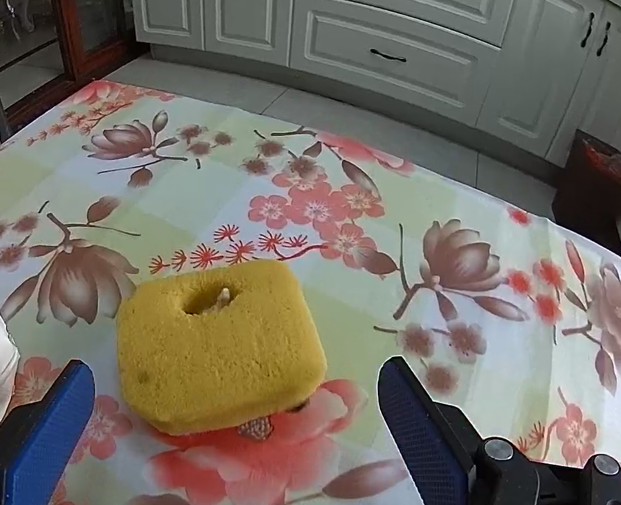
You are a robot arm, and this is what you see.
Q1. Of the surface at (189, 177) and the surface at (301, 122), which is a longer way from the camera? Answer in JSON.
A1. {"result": "surface at (301, 122)"}

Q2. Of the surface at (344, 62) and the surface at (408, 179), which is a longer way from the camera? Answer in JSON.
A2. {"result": "surface at (344, 62)"}

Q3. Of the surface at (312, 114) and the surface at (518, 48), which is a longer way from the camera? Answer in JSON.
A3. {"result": "surface at (312, 114)"}

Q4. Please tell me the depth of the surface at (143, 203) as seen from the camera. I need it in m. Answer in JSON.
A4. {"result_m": 0.210}

